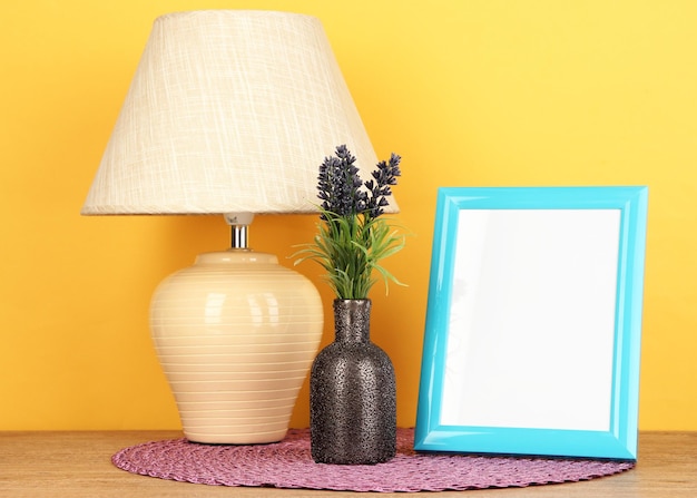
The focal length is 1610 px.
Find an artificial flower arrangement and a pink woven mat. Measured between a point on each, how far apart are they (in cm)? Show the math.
Artificial flower arrangement: pixel (353, 225), depth ≈ 118.1 cm
Pink woven mat: pixel (349, 478), depth ≈ 111.1 cm
Gap in the image plane ≈ 17.5 cm
Depth gap = 118.1 − 111.1 = 7.0 cm
Total distance = √(gap in the image plane² + depth gap²) = √(17.5² + 7.0²) = 18.8 cm
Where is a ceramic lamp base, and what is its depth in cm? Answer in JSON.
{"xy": [235, 343], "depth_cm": 123.6}
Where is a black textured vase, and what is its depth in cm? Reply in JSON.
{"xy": [352, 393], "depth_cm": 115.6}
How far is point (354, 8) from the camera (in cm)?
140.3
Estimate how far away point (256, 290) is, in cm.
124.6
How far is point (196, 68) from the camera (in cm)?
123.9
